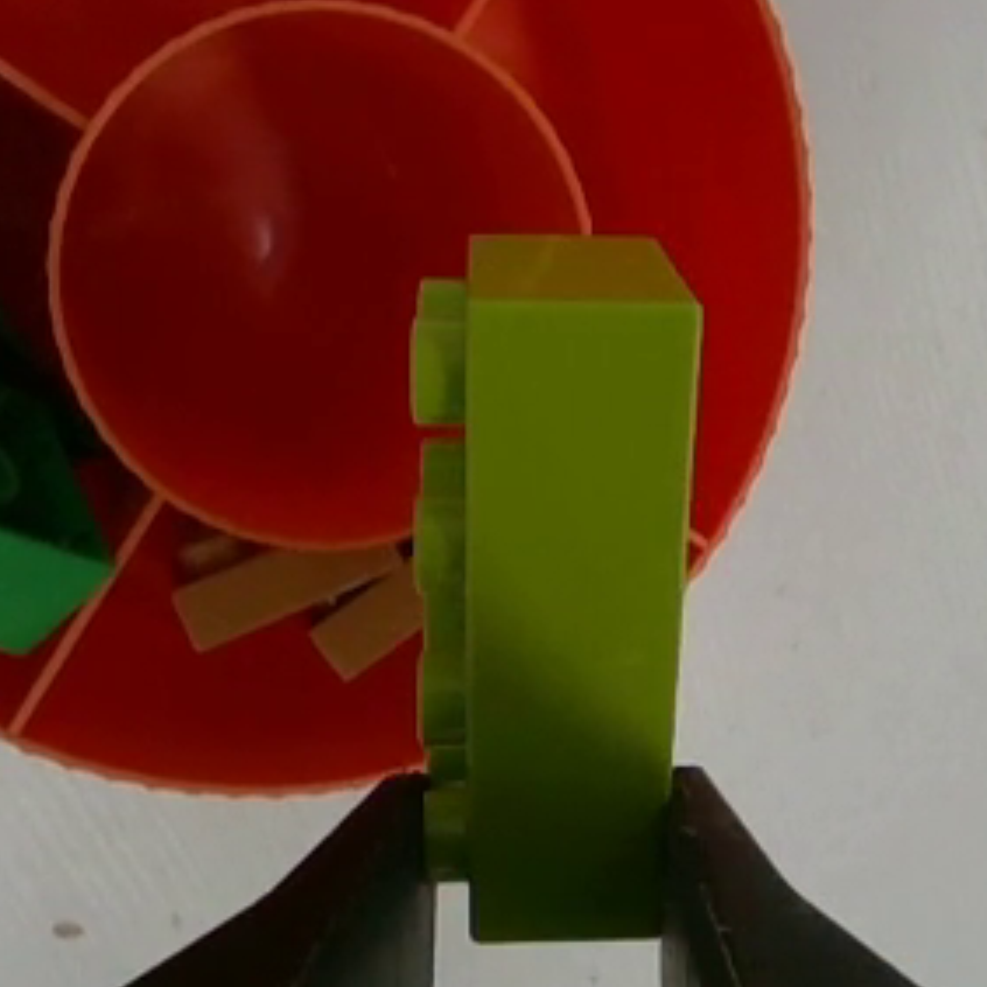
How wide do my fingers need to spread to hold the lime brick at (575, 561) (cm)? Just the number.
1.9
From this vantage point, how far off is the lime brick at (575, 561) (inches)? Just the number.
4.8
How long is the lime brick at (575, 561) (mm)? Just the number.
67
